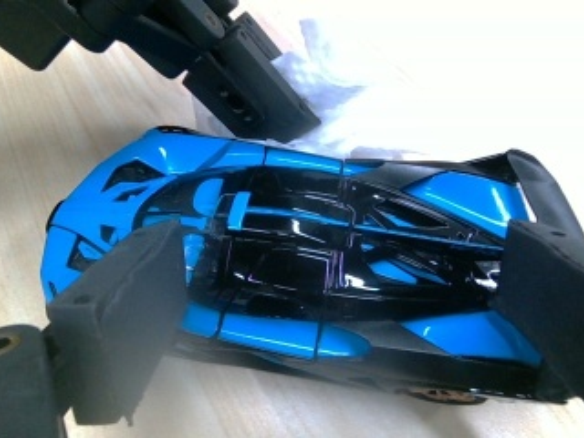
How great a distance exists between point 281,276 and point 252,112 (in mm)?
55

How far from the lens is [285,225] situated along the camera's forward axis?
10.1 centimetres

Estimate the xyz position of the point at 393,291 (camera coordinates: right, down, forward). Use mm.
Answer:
(25, 18, 96)

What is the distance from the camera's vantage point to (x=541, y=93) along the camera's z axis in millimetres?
176

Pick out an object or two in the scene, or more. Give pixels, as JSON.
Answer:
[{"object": "wipe", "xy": [329, 73]}]

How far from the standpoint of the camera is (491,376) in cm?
8.7

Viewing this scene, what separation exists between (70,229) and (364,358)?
9.1cm

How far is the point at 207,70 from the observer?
0.377 ft

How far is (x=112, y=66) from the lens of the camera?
0.616 feet

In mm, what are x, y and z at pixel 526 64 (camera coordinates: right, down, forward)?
(113, -75, 186)

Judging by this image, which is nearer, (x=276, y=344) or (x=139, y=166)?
(x=276, y=344)

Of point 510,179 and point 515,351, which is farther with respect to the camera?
point 510,179

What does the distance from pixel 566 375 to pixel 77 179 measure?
0.525ft

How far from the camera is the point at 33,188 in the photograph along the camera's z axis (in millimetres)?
151

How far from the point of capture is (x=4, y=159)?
0.520ft

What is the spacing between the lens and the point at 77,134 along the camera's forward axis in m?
0.17

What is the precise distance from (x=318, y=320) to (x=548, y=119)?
0.14 m

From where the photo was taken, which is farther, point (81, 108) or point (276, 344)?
point (81, 108)
